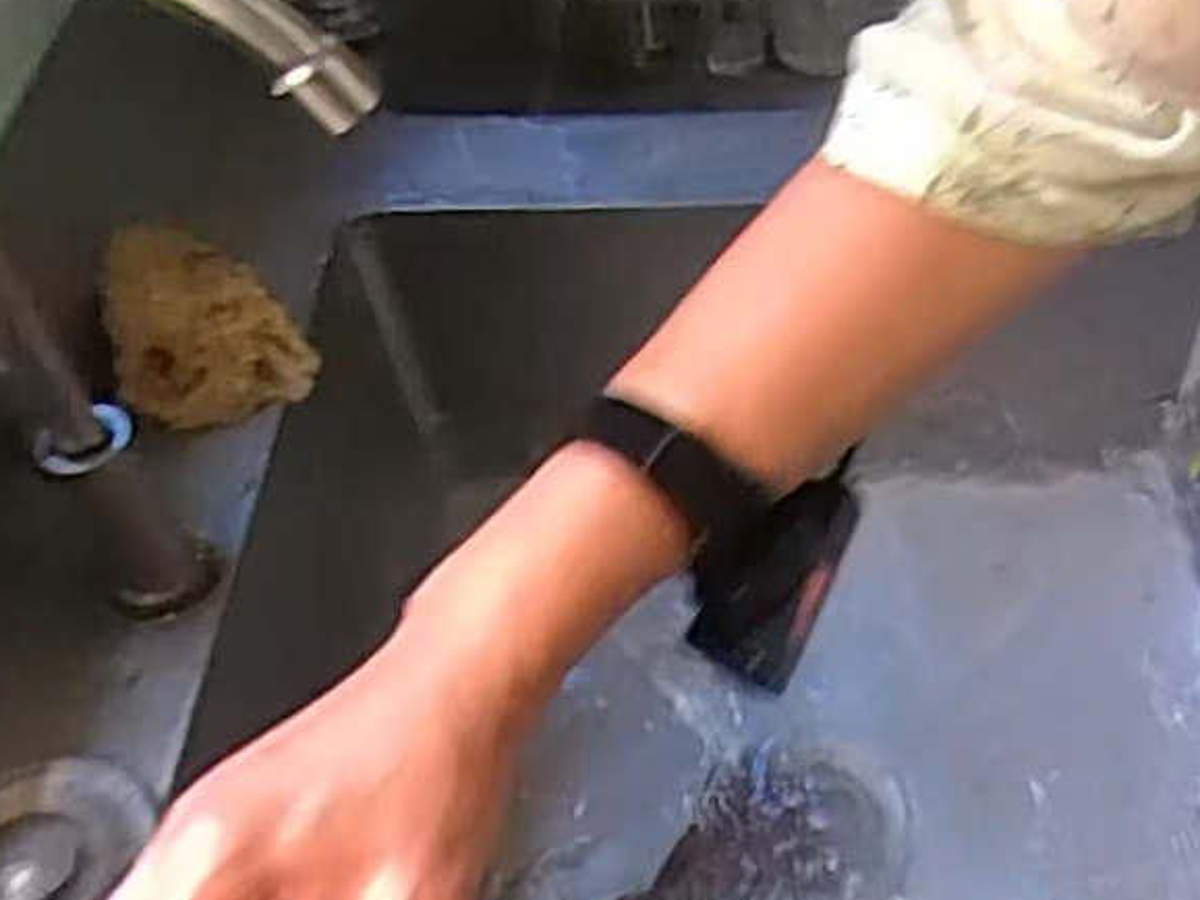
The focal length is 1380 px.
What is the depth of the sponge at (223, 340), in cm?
66.3
